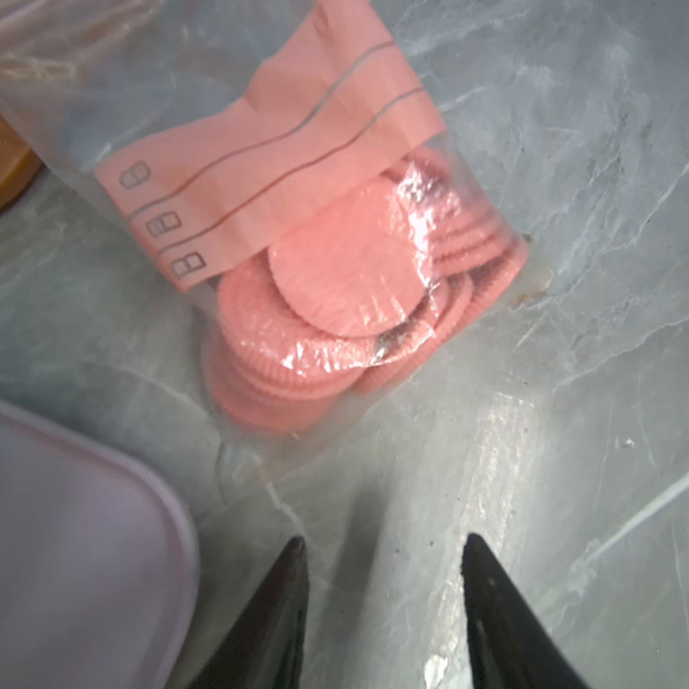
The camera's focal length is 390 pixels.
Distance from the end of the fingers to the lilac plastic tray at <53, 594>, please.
The gap from the gripper tips to the lilac plastic tray at <53, 594> is around 9.8cm.

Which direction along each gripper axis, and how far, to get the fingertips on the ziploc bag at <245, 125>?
The fingertips will meet the ziploc bag at <245, 125> after a gripper-frame move of 3.7cm left, 8.9cm up and 4.9cm forward.

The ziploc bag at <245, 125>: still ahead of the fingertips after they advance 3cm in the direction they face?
Yes

